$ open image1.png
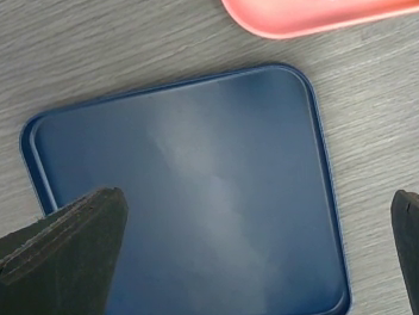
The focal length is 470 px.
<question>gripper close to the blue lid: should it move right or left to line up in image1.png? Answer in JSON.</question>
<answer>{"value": "left"}</answer>
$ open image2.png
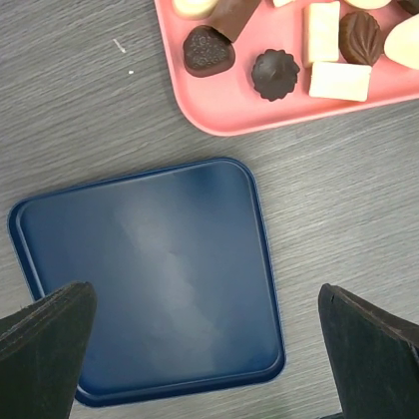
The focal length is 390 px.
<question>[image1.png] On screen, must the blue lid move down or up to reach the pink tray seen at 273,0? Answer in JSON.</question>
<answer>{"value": "up"}</answer>
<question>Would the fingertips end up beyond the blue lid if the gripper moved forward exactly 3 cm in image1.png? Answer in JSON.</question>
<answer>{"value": false}</answer>
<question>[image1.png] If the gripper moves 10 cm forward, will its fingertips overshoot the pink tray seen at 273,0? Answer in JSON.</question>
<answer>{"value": false}</answer>
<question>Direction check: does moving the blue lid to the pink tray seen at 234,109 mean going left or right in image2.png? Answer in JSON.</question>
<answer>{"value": "right"}</answer>
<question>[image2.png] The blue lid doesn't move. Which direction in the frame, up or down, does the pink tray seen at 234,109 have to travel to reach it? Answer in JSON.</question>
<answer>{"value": "down"}</answer>
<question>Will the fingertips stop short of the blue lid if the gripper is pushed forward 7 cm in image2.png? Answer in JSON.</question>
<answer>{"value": true}</answer>
